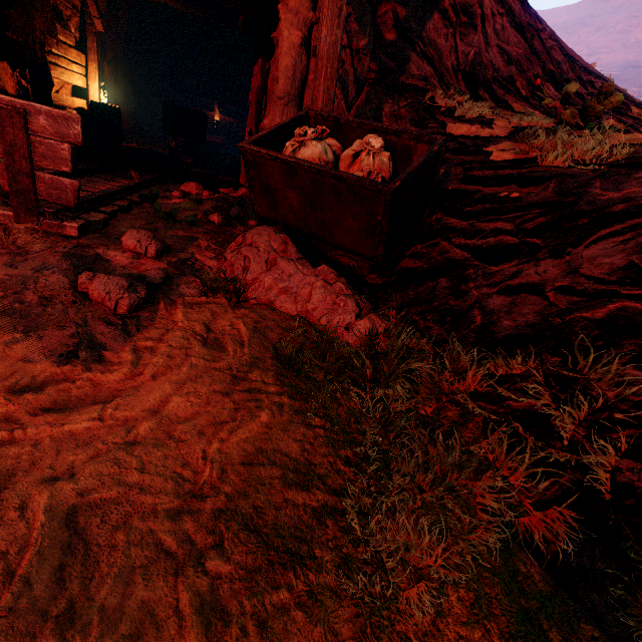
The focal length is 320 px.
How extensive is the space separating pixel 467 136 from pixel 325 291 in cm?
326

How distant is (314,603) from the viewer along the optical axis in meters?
1.17

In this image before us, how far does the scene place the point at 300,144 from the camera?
2.77m

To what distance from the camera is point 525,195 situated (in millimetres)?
2898

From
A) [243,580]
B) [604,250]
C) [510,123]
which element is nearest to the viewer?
[243,580]

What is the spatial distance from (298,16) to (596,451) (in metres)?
5.69

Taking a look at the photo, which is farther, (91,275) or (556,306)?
(91,275)

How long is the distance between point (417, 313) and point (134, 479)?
217cm

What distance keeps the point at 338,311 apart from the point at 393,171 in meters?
1.62

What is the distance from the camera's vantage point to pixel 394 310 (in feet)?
9.18

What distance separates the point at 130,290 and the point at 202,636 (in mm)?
1969

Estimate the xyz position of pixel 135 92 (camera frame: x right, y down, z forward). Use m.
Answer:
(-7.19, -8.86, 12.47)

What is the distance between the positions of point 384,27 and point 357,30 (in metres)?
0.71

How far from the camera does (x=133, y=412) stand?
1.68m

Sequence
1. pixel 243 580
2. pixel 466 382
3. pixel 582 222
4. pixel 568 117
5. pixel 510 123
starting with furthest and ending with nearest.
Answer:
pixel 510 123 → pixel 568 117 → pixel 582 222 → pixel 466 382 → pixel 243 580

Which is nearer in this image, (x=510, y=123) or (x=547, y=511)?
(x=547, y=511)

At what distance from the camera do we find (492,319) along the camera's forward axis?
2256 mm

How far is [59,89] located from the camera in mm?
8422

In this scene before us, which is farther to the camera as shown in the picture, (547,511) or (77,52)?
(77,52)

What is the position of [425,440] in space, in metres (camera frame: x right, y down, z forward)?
(0.59, 0.68, 1.82)

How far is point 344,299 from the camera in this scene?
2.58m

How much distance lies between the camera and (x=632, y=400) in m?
1.60

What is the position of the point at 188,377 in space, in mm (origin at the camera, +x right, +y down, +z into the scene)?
(-799, 341, 1930)
